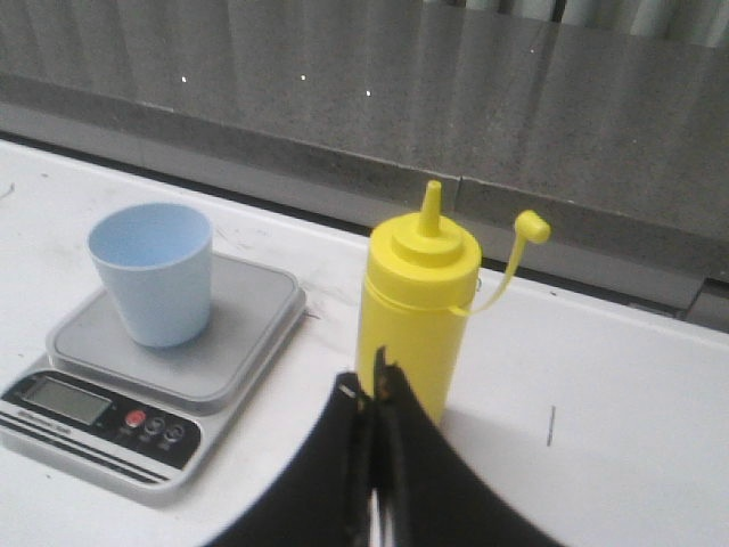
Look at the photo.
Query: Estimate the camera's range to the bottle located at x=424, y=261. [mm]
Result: Approximately 287 mm.
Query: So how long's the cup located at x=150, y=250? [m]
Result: Approximately 0.098 m.
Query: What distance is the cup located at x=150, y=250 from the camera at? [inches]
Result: Approximately 15.4 in.
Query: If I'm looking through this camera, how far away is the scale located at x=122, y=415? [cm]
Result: Approximately 36.6 cm.
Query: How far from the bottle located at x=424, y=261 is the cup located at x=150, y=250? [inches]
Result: Approximately 8.1 in.
